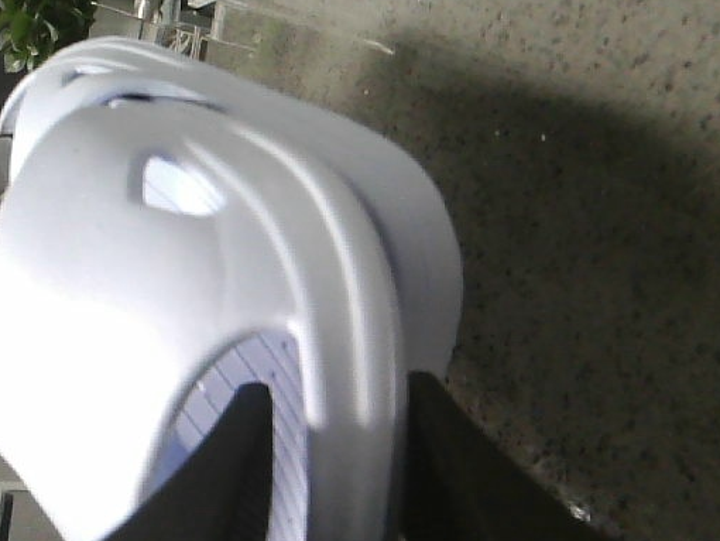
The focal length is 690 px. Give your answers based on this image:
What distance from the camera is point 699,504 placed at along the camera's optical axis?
0.147 m

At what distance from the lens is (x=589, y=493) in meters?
0.173

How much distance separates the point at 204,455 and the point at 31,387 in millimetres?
86

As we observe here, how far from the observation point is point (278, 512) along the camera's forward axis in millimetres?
128

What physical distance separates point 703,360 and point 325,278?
91 mm

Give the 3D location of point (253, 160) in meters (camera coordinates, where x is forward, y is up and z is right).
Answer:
(0.128, 0.021, -0.020)

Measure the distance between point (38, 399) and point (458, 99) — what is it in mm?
174

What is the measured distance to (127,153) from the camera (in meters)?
0.149

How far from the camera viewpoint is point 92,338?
5.65 inches

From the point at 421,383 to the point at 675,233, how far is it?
0.085 m

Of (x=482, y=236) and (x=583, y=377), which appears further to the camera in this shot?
(x=482, y=236)

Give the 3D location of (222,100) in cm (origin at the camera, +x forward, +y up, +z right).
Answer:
(15.7, 3.9, -3.2)

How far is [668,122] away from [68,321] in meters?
0.145

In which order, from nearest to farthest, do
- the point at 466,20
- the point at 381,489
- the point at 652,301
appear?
the point at 381,489
the point at 652,301
the point at 466,20

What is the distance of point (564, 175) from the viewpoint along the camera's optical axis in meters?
0.196

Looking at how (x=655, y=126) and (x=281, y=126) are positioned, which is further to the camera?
(x=655, y=126)

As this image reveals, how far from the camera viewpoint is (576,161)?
7.56 inches

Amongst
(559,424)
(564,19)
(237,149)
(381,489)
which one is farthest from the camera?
(564,19)

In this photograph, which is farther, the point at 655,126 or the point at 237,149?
the point at 655,126

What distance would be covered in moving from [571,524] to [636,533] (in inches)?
3.96

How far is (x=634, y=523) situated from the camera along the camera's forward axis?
161mm

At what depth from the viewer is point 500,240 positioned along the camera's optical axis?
0.712 ft

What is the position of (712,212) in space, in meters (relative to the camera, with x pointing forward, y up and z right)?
(0.154, 0.013, 0.076)
